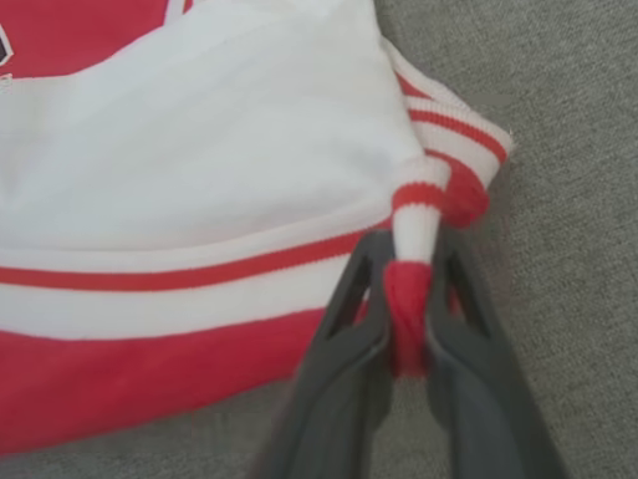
Estimate the camera's range to the point at <515, 269>. [cm] Tell me briefly.
13.6 cm.
Guess how far the point at <142, 263> is from the lens. [cm] Tell me briefly.
Around 15.0 cm.
The point at <112, 285> from the point at <378, 61>, distance? [cm] Tell me briefly.
About 8.0 cm.
What distance separates the point at <378, 61> from the camera? [cm] Tell me briefly.
14.3 cm.
